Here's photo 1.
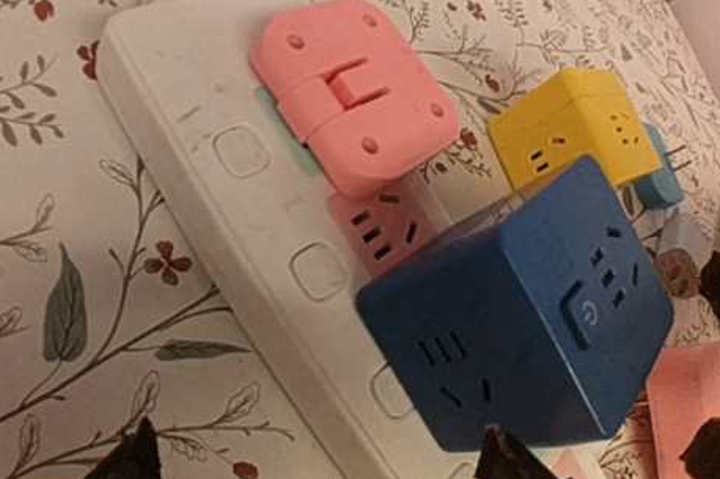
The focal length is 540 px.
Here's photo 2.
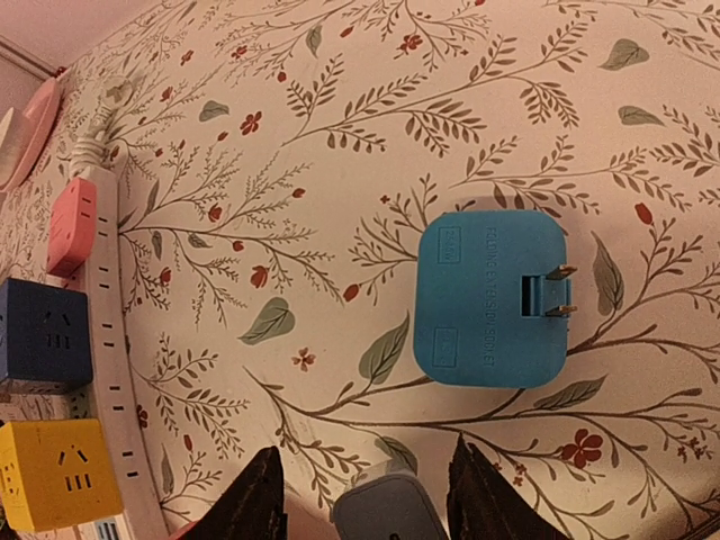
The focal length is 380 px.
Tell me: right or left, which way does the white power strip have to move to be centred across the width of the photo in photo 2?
Right
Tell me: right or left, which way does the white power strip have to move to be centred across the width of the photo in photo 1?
Right
